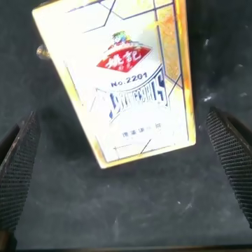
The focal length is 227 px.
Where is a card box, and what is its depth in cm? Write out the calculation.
Position in the image: (120, 77)
Edges: (64, 85), (190, 75)
Apparent span = √((190 − 64)² + (85 − 75)²) = 126 px
Physical span ≈ 6.2 cm
Depth = focal length × physical span ÷ apparent span = 227 × 6.2 ÷ 126 = 11.2 cm
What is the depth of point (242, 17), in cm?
11.4
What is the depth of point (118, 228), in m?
0.208
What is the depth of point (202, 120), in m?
0.151
